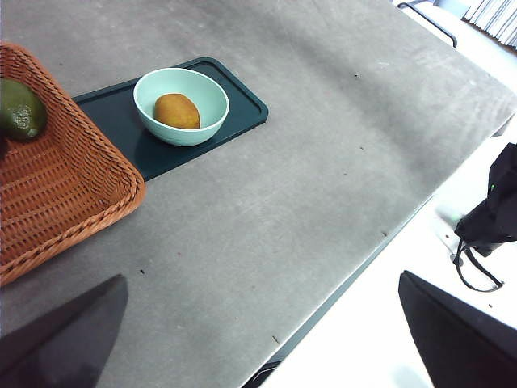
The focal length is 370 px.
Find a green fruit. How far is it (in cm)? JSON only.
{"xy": [22, 111], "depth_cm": 40.4}
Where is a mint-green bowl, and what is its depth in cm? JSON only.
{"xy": [208, 97], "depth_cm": 53.3}
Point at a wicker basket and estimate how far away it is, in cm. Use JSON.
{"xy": [69, 183], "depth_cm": 42.1}
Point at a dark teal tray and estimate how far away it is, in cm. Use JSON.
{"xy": [110, 107], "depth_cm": 51.5}
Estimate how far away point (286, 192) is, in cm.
51.0
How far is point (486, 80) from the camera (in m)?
0.862
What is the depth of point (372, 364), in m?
0.401
